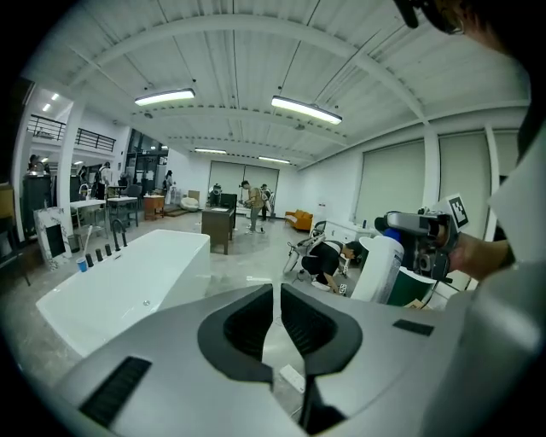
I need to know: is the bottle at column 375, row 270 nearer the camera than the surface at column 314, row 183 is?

yes

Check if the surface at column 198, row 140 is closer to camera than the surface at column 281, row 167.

yes

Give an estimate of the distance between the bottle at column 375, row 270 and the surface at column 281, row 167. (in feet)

It's about 18.9 ft.

